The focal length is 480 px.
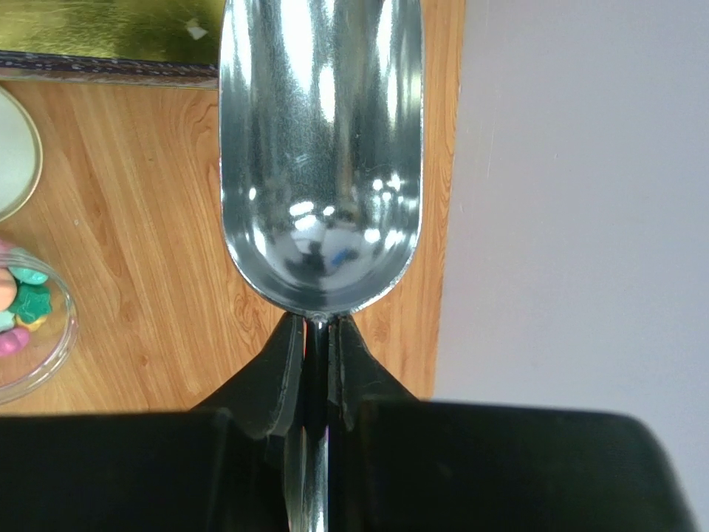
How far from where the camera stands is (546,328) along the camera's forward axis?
2.098ft

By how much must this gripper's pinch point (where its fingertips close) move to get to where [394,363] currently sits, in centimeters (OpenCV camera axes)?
(7.0, 12.6, 56.0)

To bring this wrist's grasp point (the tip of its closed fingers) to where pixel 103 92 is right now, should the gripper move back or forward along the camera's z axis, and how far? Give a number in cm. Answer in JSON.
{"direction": "forward", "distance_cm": 13.2}

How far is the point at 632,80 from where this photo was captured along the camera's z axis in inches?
17.98

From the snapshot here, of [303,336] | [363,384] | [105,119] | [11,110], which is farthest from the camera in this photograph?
[105,119]

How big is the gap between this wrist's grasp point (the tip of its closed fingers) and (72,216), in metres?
0.228

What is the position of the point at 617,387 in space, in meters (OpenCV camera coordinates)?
(0.318, 0.148, 0.605)

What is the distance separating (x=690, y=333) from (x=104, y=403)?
1.861 ft

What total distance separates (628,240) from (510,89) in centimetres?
20.3

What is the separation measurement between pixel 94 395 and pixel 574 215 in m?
0.510

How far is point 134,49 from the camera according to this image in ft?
0.897

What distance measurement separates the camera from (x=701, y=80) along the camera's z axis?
424 millimetres

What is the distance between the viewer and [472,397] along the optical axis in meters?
0.797

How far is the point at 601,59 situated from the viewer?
0.466 metres

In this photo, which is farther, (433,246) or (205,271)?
(433,246)

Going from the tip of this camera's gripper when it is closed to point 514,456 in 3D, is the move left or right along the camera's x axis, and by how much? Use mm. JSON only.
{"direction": "right", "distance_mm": 24}

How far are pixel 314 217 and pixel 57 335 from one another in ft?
0.961

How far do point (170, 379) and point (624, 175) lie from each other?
478 millimetres

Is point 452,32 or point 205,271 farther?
point 452,32

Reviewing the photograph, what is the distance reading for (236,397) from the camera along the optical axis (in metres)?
0.078

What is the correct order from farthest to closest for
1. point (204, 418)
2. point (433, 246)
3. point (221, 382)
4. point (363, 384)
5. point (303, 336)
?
point (433, 246) > point (221, 382) > point (303, 336) > point (363, 384) > point (204, 418)

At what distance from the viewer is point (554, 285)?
60.4 cm

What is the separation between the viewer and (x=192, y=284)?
385 mm

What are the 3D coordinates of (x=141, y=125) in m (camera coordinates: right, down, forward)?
(-0.143, -0.094, 0.306)

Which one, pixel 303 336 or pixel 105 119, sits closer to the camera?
pixel 303 336

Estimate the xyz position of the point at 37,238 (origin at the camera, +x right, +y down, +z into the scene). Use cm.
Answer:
(-19.9, -1.7, 28.1)

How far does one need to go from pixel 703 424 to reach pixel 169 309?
57.4 cm
